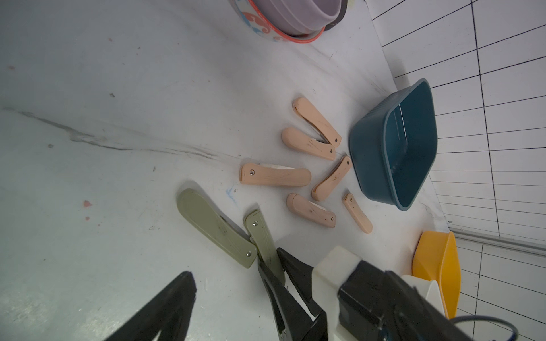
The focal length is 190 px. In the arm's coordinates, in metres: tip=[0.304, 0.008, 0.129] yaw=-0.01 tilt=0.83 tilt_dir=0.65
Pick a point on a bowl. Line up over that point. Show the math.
Bowl: pixel (251, 16)
Going straight down, the gripper lands at: (207, 230)
Offset right in the image ~ 0.027 m
Offset up in the image ~ 0.177 m
Image right, in the arm's axes = (cos(yaw), sin(yaw)) = (cos(-0.01), sin(-0.01)) = (1.000, -0.010)
Image up, in the arm's axes = (-sin(yaw), cos(yaw)) = (0.010, 1.000)
Move = offset right * image right + offset up * image up = 0.027 * (1.000, -0.010) + 0.177 * (0.010, 1.000) = (0.029, 0.177) m
Target = tip + move = (0.304, 0.008) + (0.029, 0.177) = (0.333, 0.185) m
Length of the move = sqrt(0.029**2 + 0.177**2) = 0.179 m
Lined up before moving (within 0.02 m)? 0.179 >= 0.02, so no
